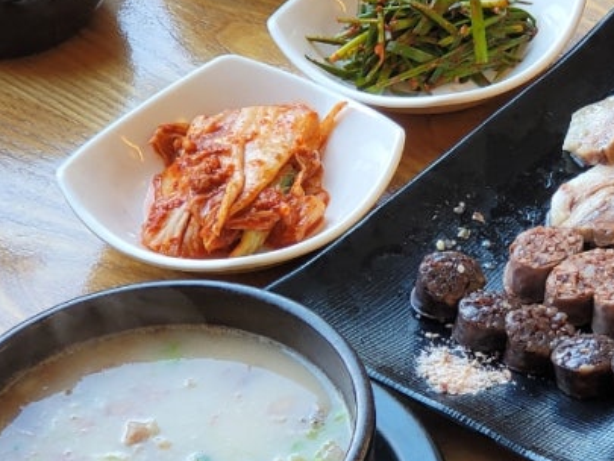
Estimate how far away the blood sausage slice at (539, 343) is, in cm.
67.0
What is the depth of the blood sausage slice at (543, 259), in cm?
71.0
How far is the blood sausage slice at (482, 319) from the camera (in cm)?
68.2
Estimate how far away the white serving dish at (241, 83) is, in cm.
76.6
